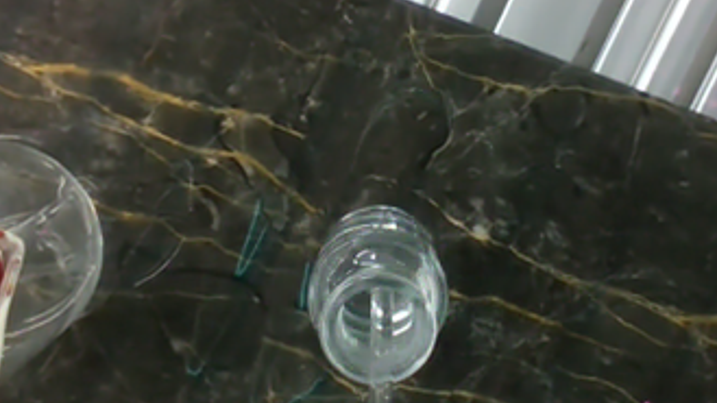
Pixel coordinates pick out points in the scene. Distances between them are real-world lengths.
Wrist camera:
The spot at pixel [565, 338] lies at a distance from the spot at pixel [691, 168] of about 7.9 centimetres.
The direct distance between the spot at pixel [665, 240] and the spot at pixel [46, 273] works out to 23.1 centimetres.
As the crow flies, the spot at pixel [683, 70] to the spot at pixel [441, 40] is 9.0 centimetres.
Seen from the camera, the spot at pixel [691, 168] lies at a depth of 36.1 centimetres.
